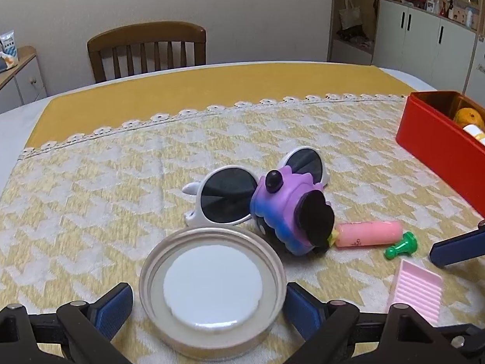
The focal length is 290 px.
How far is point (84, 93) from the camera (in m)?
0.43
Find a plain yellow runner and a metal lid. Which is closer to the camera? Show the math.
Plain yellow runner: at (117, 103), depth ~ 37.9 cm
Metal lid: at (234, 342), depth ~ 12.9 cm
Compare the depths: 12.9 < 37.9
Answer: metal lid
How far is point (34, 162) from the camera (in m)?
0.29
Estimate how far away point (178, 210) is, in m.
0.22
